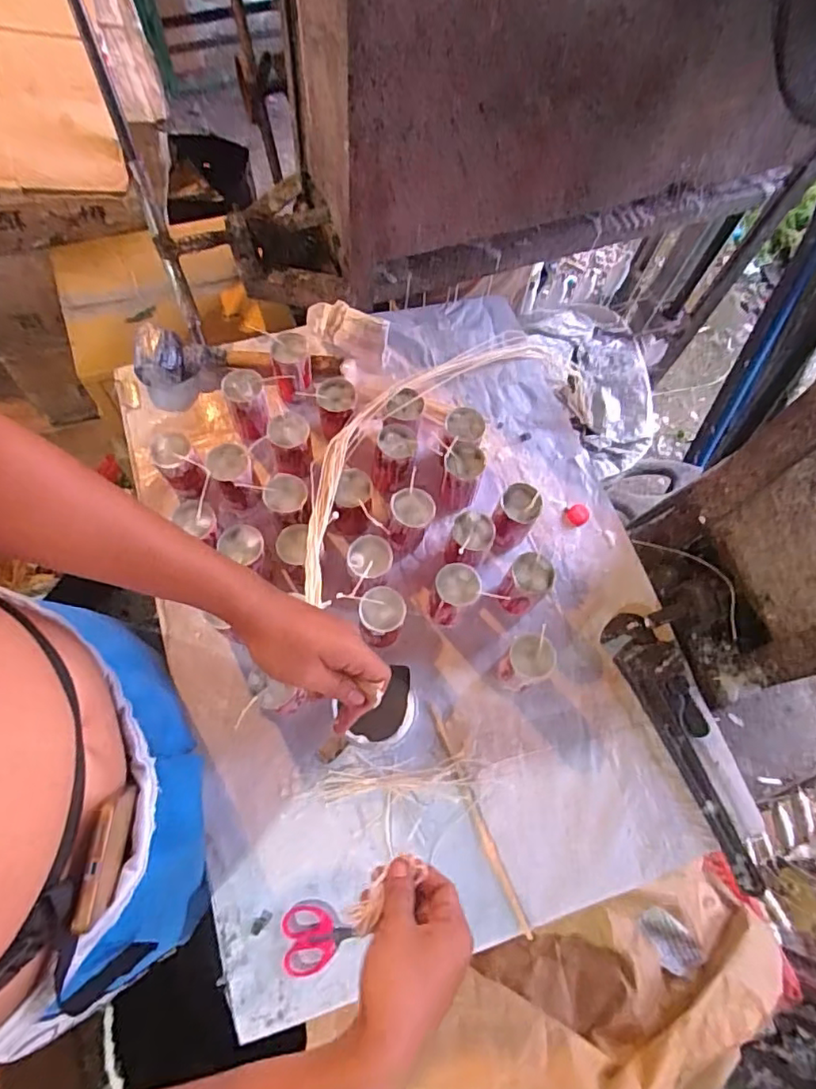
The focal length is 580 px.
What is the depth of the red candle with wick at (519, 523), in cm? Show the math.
Opposite edges: (530, 485), (495, 555)
True size ≈ 10.1 cm
Size in pixels = √((530 - 495)² + (555 - 485)²) = 78 px
Depth = focal length · true size / size in pixels = 580 · 10.1 / 78 = 75.1 cm
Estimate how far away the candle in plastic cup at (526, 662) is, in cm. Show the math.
Opposite edges: (497, 665), (556, 665)
True size ≈ 6.9 cm
Size in pixels = 556 - 497 = 59 px
Depth = focal length · true size / size in pixels = 580 · 6.9 / 59 = 67.8 cm
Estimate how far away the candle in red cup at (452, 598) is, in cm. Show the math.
Opposite edges: (453, 562), (453, 624)
True size ≈ 7.5 cm
Size in pixels = 624 - 562 = 62 px
Depth = focal length · true size / size in pixels = 580 · 7.5 / 62 = 70.2 cm
